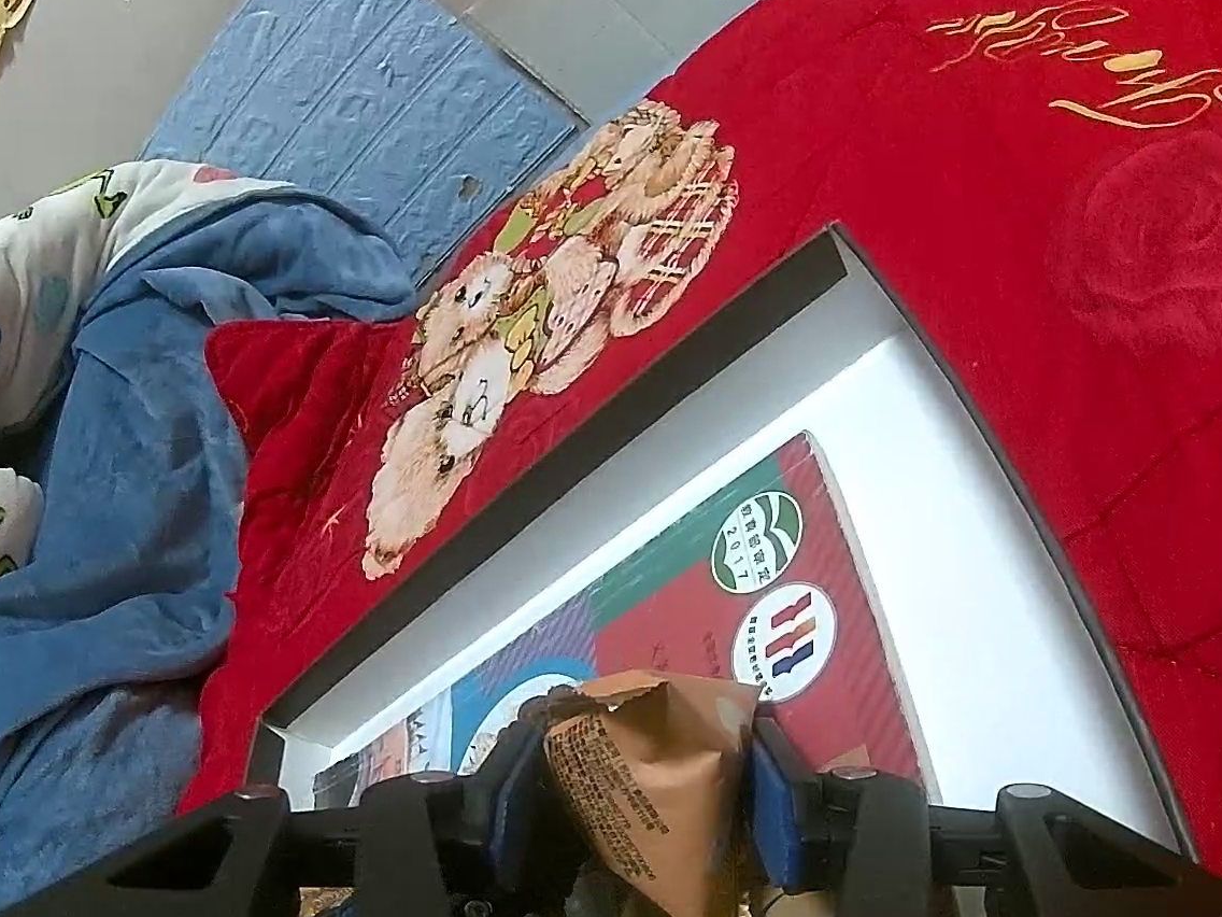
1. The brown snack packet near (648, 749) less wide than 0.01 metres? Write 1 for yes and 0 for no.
0
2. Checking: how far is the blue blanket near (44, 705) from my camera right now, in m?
About 0.433 metres
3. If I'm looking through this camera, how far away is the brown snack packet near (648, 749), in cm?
About 12.6 centimetres
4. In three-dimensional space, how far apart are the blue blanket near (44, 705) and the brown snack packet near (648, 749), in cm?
About 52.3 centimetres
